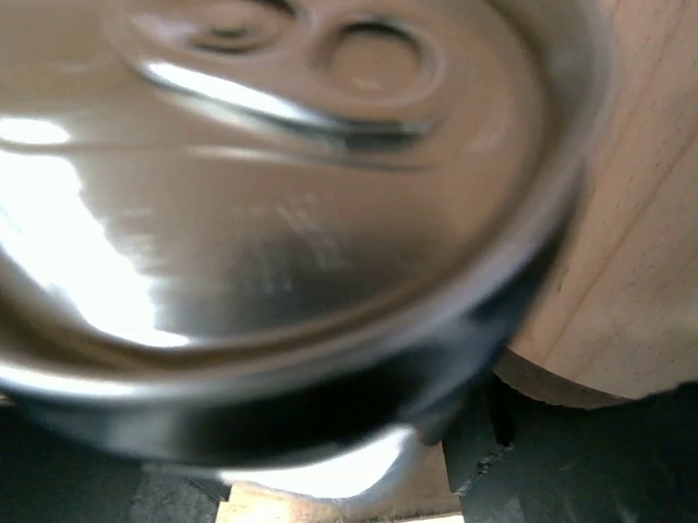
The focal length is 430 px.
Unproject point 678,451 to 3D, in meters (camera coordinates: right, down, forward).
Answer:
(0.023, 0.014, 0.030)

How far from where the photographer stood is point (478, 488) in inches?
2.53

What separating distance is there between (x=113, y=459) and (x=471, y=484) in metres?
0.051

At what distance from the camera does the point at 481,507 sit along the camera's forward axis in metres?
0.066

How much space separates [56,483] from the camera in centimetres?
4.5

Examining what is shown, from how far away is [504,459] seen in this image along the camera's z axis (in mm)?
54

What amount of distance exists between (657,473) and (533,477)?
0.066 ft

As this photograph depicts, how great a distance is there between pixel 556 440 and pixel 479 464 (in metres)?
0.019

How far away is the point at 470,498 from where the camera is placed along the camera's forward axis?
6.9 cm

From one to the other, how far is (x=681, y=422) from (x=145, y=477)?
0.064 metres

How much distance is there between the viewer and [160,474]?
0.063 m

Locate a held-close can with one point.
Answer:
(273, 163)

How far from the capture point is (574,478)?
0.127 feet

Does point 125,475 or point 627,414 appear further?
point 125,475

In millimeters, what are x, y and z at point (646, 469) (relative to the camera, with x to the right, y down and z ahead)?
(20, 15, 30)

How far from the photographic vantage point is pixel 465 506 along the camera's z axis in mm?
73
